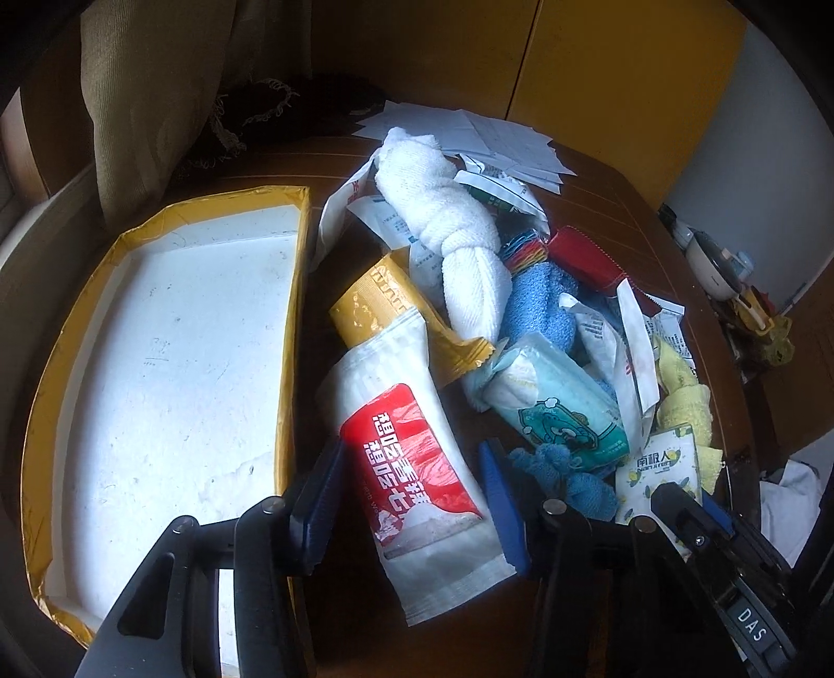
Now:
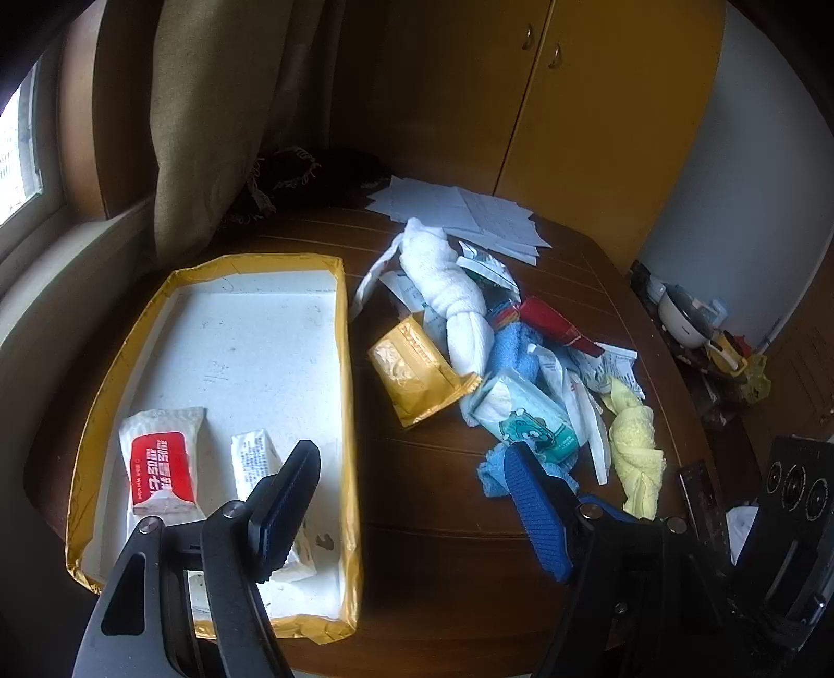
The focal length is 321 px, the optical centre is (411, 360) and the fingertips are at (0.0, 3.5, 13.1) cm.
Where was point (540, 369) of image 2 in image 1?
[578, 332]
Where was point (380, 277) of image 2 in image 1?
[348, 206]
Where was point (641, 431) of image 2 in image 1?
[700, 422]
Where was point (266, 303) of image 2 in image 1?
[221, 256]
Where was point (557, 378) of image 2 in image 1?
[605, 351]
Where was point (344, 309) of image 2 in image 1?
[302, 254]
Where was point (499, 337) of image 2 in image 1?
[519, 283]
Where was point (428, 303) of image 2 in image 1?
[415, 236]
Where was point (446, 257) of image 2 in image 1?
[439, 171]
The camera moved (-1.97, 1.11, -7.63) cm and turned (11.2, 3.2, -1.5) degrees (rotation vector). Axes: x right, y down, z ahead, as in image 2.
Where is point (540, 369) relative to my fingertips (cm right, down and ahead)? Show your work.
Match in image 1: (578, 332)
Lens distortion: too large to triangulate
Estimated depth ~ 24.3 cm
Right of the camera ~ 10.4 cm
Down from the camera ~ 0.8 cm
From the fingertips = (right, down, depth) - fingertips = (10.4, 0.8, 24.3) - (0.0, 3.5, 13.1) = (10.4, -2.7, 11.2) cm
Between the fingers? no
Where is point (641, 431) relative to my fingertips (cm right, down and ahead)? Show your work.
Match in image 1: (700, 422)
Lens distortion: large, but it mostly cancels out here
Corrected for the turn = (700, 422) rotated by (-11.2, -3.2, 1.5) degrees = (682, 493)
Shift in y = 493 - 431 = 62 px
Pixels from centre = 493 - 360 = 133 px
Depth = (focal length * move down - pixels from centre * move ahead) / shift = (321 * 1.11 - 133 * (-7.63)) / 62 = (356.31 - (-1014.79)) / 62 = 1371.1 / 62 = 22.1 cm
Right of the camera ~ 20.0 cm
Down from the camera ~ 6.2 cm
From the fingertips = (right, down, depth) - fingertips = (20.0, 6.2, 22.1) - (0.0, 3.5, 13.1) = (20.0, 2.7, 9.0) cm
Between the fingers? no
